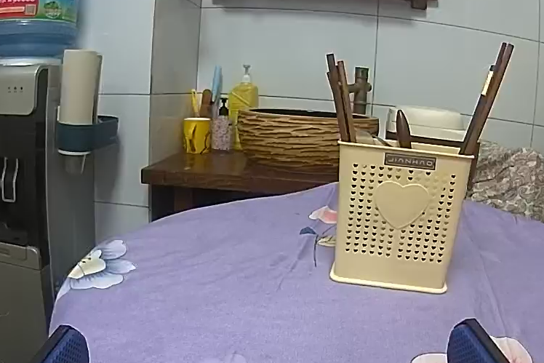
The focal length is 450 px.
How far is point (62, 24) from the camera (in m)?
0.933
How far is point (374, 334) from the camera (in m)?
0.375
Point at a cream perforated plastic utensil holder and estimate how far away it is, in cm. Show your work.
Pixel: (402, 198)
Opposite edges: (338, 208), (458, 221)
Size in pixels = √((458 − 338)² + (221 − 208)²) = 121 px
True size ≈ 12.8 cm
Distance from the camera = focal length × true size / size in pixels = 450 × 12.8 / 121 = 47.6 cm
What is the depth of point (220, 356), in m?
0.335
